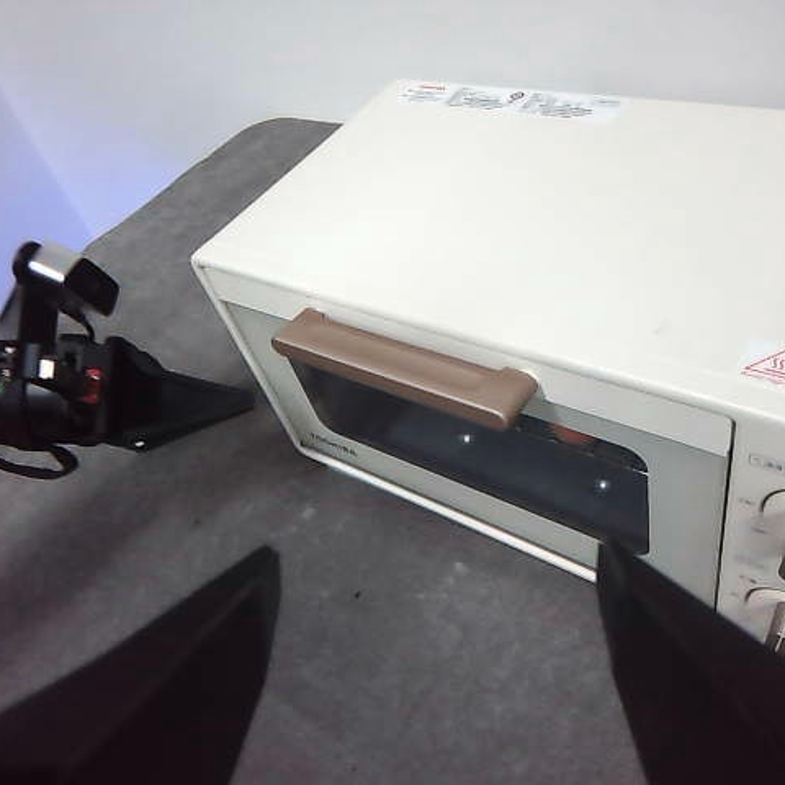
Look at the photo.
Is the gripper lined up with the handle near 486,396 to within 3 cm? Nope.
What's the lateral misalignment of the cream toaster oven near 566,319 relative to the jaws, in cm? 5.4 to the right
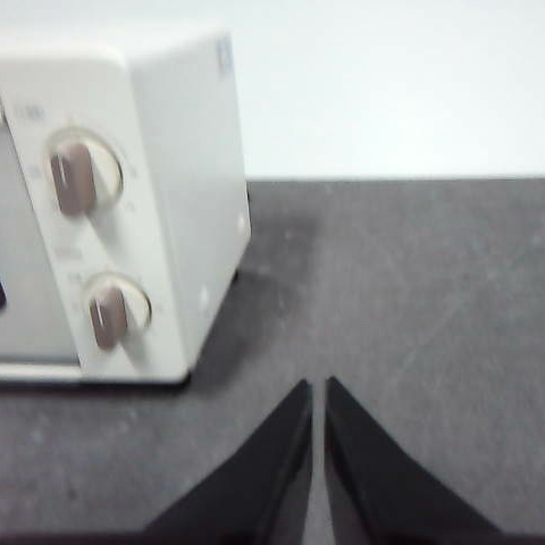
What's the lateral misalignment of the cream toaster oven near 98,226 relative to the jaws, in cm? 11.0 to the left
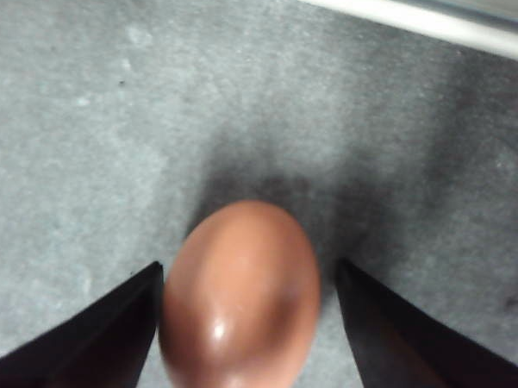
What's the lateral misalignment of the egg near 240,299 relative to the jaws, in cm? 0.3 to the left
